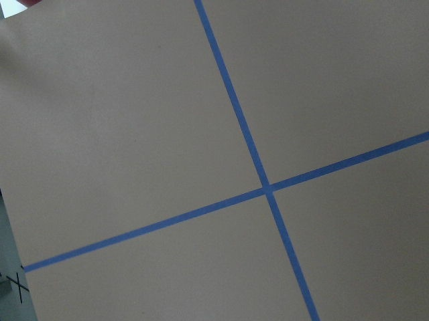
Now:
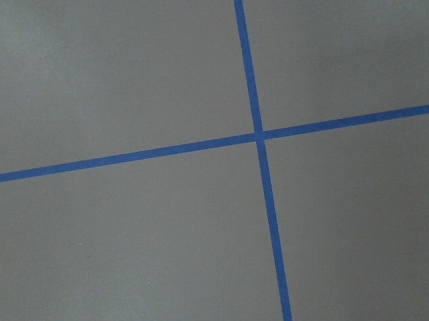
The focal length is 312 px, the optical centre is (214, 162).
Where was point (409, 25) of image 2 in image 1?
[382, 68]
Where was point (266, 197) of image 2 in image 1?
[283, 242]
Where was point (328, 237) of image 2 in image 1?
[347, 270]
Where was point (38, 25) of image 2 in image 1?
[74, 130]
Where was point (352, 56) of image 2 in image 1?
[336, 105]
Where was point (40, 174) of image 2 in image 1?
[93, 249]
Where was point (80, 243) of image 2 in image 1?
[133, 303]
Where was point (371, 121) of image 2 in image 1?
[365, 159]
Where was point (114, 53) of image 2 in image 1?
[135, 141]
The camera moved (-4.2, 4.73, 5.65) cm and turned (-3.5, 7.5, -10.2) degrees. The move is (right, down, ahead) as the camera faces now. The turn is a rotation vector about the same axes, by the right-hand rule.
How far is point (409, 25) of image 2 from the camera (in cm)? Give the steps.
Match in image 1: (382, 68)
Lens distortion: small
With the camera's turn undone = (382, 68) rotated by (3.5, -7.5, 10.2) degrees = (350, 80)
Disparity in x = 350 − 409 = -59 px
Pixels from centre = 350 − 214 = 136 px
Depth = (focal length × move right − pixels from centre × move ahead) ÷ disparity = (312 × (-4.2) − 136 × 5.65) ÷ (-59) = (-1310.4 − 768.4) ÷ (-59) = -2078.8 ÷ (-59) = 35.2 cm
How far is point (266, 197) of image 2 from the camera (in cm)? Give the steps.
Match in image 1: (283, 242)
Lens distortion: small
With the camera's turn undone = (283, 242) rotated by (3.5, -7.5, 10.2) degrees = (228, 228)
Disparity in x = 228 − 266 = -38 px
Pixels from centre = 228 − 214 = 14 px
Depth = (focal length × move right − pixels from centre × move ahead) ÷ disparity = (312 × (-4.2) − 14 × 5.65) ÷ (-38) = (-1310.4 − 79.1) ÷ (-38) = -1389.5 ÷ (-38) = 36.6 cm
